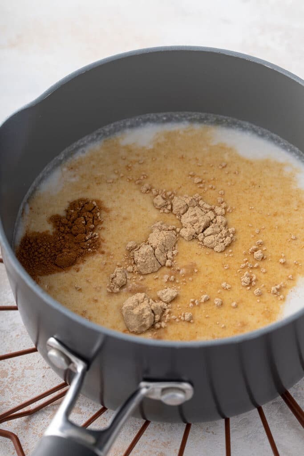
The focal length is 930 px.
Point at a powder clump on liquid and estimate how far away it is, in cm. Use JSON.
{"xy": [61, 240], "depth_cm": 44.2}
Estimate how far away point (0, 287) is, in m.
0.504
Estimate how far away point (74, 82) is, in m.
0.456
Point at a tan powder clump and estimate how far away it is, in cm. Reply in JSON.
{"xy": [202, 221], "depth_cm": 44.3}
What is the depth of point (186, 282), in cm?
42.8
